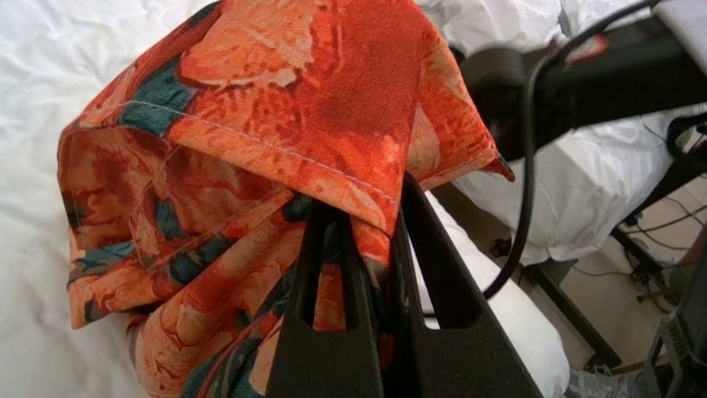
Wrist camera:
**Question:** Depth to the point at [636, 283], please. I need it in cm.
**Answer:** 172.2

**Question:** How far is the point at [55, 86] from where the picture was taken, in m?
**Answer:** 0.517

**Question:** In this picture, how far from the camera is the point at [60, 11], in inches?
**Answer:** 22.7

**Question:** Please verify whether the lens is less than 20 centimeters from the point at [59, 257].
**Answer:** no

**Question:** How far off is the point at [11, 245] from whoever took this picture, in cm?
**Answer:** 41.1

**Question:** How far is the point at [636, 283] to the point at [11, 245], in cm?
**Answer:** 182.7

